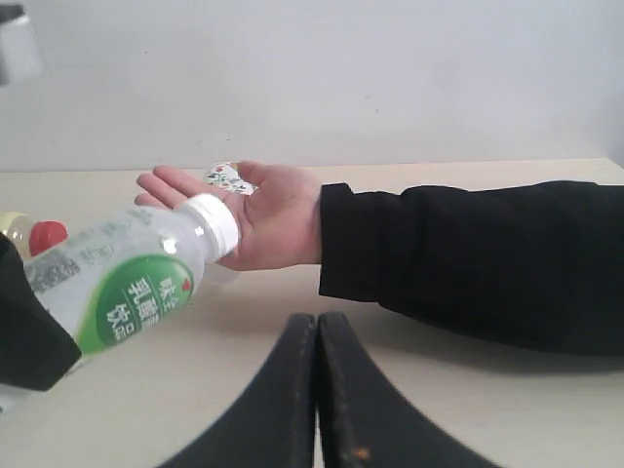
If the wrist camera rolled 180 degrees about its lens axis, on which side of the black sleeve located at (468, 264) would the bottle located at (137, 278) appear, left or right? Return JSON.
=> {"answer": "right"}
If you set aside whichever of the bottle located at (137, 278) and the black sleeve located at (468, 264) is farther from the camera, is the bottle located at (137, 278) what remains? Return JSON.
=> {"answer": "yes"}
If I pad the canvas so the black sleeve located at (468, 264) ends up centred, which side needs no padding, right or left? Return JSON.
=> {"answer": "left"}
If a second camera were placed far out along the first camera's view direction, facing back at it, which object would it see as more distant, the black sleeve located at (468, 264) or the bottle located at (137, 278)? Return JSON.
=> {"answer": "the bottle"}
